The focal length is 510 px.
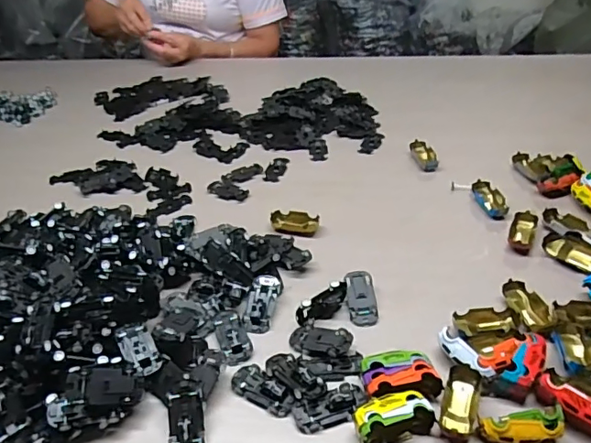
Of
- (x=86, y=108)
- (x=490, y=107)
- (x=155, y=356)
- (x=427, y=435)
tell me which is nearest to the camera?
(x=427, y=435)

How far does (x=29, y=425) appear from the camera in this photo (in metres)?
0.435

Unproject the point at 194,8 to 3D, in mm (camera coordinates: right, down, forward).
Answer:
(-248, -524, 1253)

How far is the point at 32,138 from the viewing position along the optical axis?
942 mm

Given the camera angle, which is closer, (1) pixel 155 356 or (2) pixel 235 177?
(1) pixel 155 356

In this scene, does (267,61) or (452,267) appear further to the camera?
(267,61)

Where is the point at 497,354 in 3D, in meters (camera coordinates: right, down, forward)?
(0.183, 0.120, 0.459)

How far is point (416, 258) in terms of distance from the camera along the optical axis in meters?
0.617

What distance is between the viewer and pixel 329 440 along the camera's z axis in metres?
0.432

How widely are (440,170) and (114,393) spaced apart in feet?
1.754

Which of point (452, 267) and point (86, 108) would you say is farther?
point (86, 108)

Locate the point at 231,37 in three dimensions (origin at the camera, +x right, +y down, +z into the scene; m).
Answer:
(-0.167, -0.481, 1.325)

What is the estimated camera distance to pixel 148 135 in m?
0.901

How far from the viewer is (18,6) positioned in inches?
93.29

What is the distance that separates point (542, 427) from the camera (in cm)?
40.5

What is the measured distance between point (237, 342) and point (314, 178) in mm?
331

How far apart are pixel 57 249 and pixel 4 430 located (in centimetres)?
21.9

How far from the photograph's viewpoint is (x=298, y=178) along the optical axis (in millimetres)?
773

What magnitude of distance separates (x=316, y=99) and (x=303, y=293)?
483mm

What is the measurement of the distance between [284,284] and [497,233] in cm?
27.5

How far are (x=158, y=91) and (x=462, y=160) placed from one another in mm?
641

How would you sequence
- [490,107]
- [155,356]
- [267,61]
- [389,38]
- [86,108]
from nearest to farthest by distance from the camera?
[155,356] < [490,107] < [86,108] < [267,61] < [389,38]

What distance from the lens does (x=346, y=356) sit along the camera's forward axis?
19.57 inches
